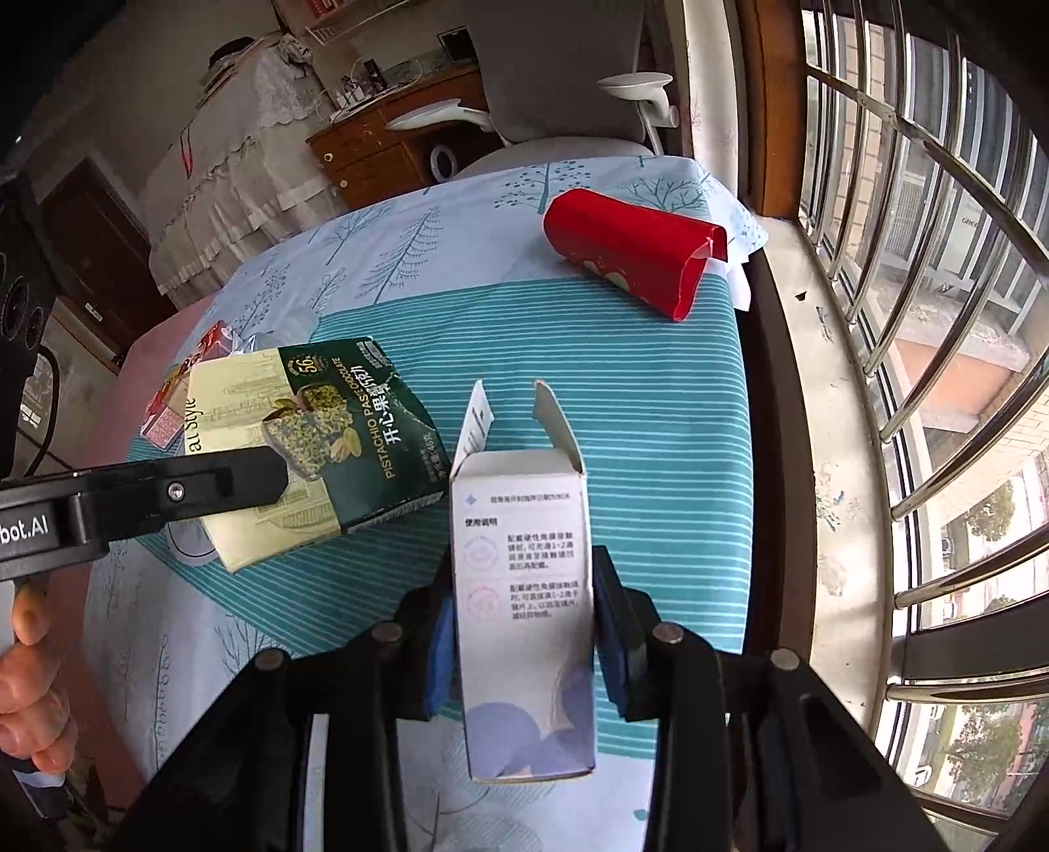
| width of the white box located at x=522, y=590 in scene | 3.3 centimetres |
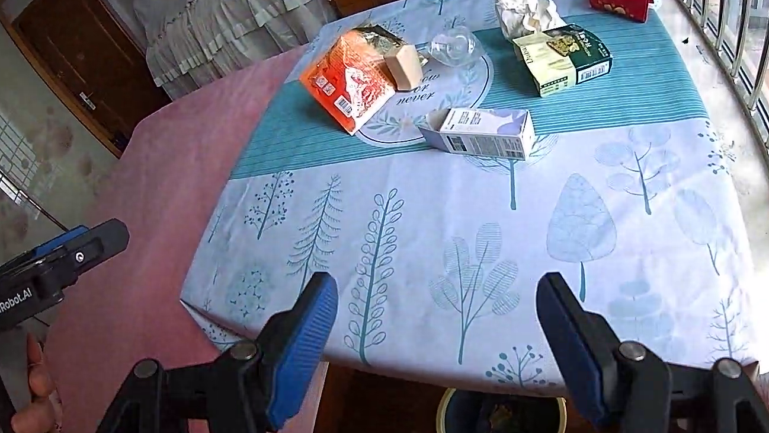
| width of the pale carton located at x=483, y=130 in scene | 4.7 centimetres |
